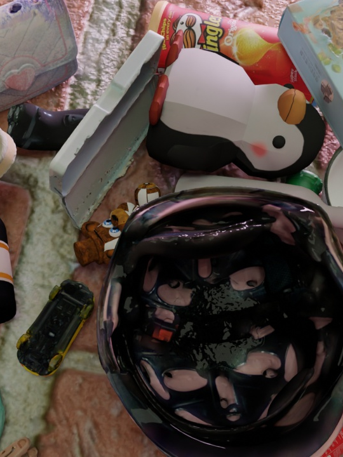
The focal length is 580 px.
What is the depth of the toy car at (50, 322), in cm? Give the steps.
Opposite edges: (81, 282), (28, 370)
Physical size ≈ 10.7 cm
Size in the image = sqrt((81 - 28)^2 + (370 - 282)^2) = 103 px
Depth = focal length * physical size / size in the image = 580 * 10.7 / 103 = 60.3 cm
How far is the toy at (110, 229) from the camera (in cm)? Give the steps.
Opposite edges: (144, 183), (81, 265)
Physical size ≈ 11.2 cm
Size in the image = sqrt((144 - 81)^2 + (265 - 183)^2) = 103 px
Depth = focal length * physical size / size in the image = 580 * 11.2 / 103 = 63.1 cm
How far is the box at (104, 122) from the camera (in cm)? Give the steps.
Opposite edges: (163, 37), (51, 189)
Physical size ≈ 20.7 cm
Size in the image = sqrt((163 - 51)^2 + (189 - 37)^2) = 189 px
Depth = focal length * physical size / size in the image = 580 * 20.7 / 189 = 63.5 cm
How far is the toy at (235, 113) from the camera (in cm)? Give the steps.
Opposite edges: (157, 79), (314, 158)
Physical size ≈ 19.4 cm
Size in the image = sqrt((314 - 157)^2 + (158 - 79)^2) = 176 px
Depth = focal length * physical size / size in the image = 580 * 19.4 / 176 = 63.9 cm
